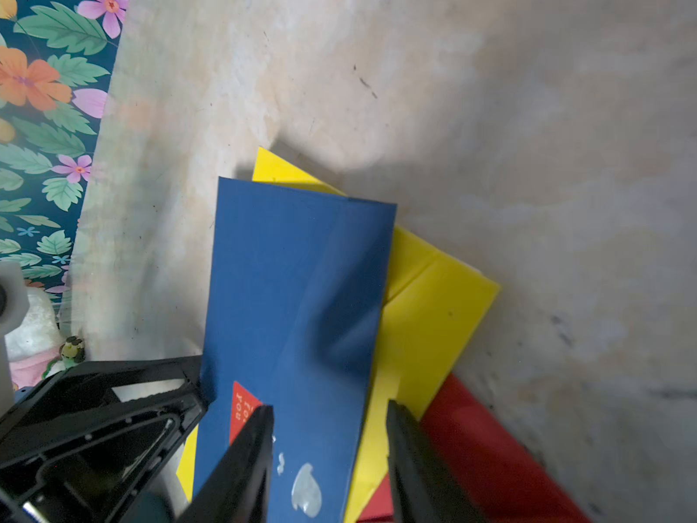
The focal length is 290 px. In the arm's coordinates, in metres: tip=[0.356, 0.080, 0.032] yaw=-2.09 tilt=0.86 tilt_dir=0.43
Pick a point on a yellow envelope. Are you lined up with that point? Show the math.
Yellow envelope: pixel (440, 295)
Spot straight below the gripper: (332, 415)
Offset right in the image ≈ 0.033 m
Offset up in the image ≈ 0.041 m
Image right, in the arm's axes = (cos(yaw), sin(yaw)) = (cos(-2.09), sin(-2.09)) = (-0.496, -0.868)
Image up, in the arm's axes = (-sin(yaw), cos(yaw)) = (0.868, -0.496)
Move = offset right * image right + offset up * image up = 0.033 * (-0.496, -0.868) + 0.041 * (0.868, -0.496) = (0.019, -0.049) m
Target = tip + move = (0.356, 0.080) + (0.019, -0.049) = (0.375, 0.031) m
Length of the move = sqrt(0.019^2 + (-0.049)^2) = 0.053 m
Lined up (within 0.02 m)? 0.053 >= 0.02, so no
